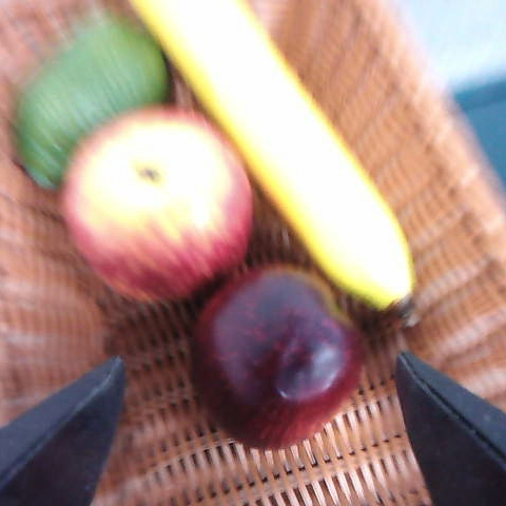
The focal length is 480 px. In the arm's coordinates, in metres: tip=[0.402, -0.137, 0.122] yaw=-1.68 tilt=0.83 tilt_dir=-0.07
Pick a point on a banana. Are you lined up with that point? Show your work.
Banana: pixel (275, 137)
Going straight down, the gripper lands at: (269, 390)
Gap right in the picture ≈ 0.003 m
Gap up in the picture ≈ 0.102 m
Picture right, in the arm's axes = (cos(yaw), sin(yaw)) = (cos(-1.68), sin(-1.68)) = (-0.109, -0.994)
Picture up, in the arm's axes = (-sin(yaw), cos(yaw)) = (0.994, -0.109)
Move = gap right × picture right + gap up × picture up = 0.003 × (-0.109, -0.994) + 0.102 × (0.994, -0.109) = (0.101, -0.014) m
Goal = tip + move = (0.402, -0.137) + (0.101, -0.014) = (0.503, -0.151) m
Distance to move = √(0.101² + (-0.014)²) = 0.102 m
Lined up (within 0.02 m)? 0.102 ≥ 0.02, so no
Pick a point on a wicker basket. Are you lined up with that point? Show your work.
Wicker basket: pixel (465, 316)
Going straight down, the gripper lands at: (269, 390)
Gap right in the picture ≈ 0.074 m
Gap up in the picture ≈ 0.032 m
Picture right, in the arm's axes = (cos(yaw), sin(yaw)) = (cos(-1.68), sin(-1.68)) = (-0.109, -0.994)
Picture up, in the arm's axes = (-sin(yaw), cos(yaw)) = (0.994, -0.109)
Move = gap right × picture right + gap up × picture up = 0.074 × (-0.109, -0.994) + 0.032 × (0.994, -0.109) = (0.024, -0.077) m
Goal = tip + move = (0.402, -0.137) + (0.024, -0.077) = (0.426, -0.214) m
Distance to move = √(0.024² + (-0.077)²) = 0.081 m
Lined up (within 0.02 m)? 0.081 ≥ 0.02, so no
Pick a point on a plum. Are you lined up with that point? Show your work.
Plum: pixel (275, 364)
Going straight down, the gripper lands at: (269, 390)
Gap right in the picture ≈ 0.002 m
Gap up in the picture ≈ 0.007 m
Picture right, in the arm's axes = (cos(yaw), sin(yaw)) = (cos(-1.68), sin(-1.68)) = (-0.109, -0.994)
Picture up, in the arm's axes = (-sin(yaw), cos(yaw)) = (0.994, -0.109)
Move = gap right × picture right + gap up × picture up = 0.002 × (-0.109, -0.994) + 0.007 × (0.994, -0.109) = (0.007, -0.003) m
Goal = tip + move = (0.402, -0.137) + (0.007, -0.003) = (0.409, -0.140) m
Distance to move = √(0.007² + (-0.003)²) = 0.008 m
Lined up (within 0.02 m)? 0.008 < 0.02, so yes
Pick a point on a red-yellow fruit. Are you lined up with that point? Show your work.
Red-yellow fruit: pixel (157, 200)
Going straight down, the gripper lands at: (269, 390)
Gap right in the picture ≈ -0.037 m
Gap up in the picture ≈ 0.060 m
Picture right, in the arm's axes = (cos(yaw), sin(yaw)) = (cos(-1.68), sin(-1.68)) = (-0.109, -0.994)
Picture up, in the arm's axes = (-sin(yaw), cos(yaw)) = (0.994, -0.109)
Move = gap right × picture right + gap up × picture up = -0.037 × (-0.109, -0.994) + 0.060 × (0.994, -0.109) = (0.064, 0.030) m
Goal = tip + move = (0.402, -0.137) + (0.064, 0.030) = (0.466, -0.107) m
Distance to move = √(0.064² + 0.030²) = 0.071 m
Lined up (within 0.02 m)? 0.071 ≥ 0.02, so no
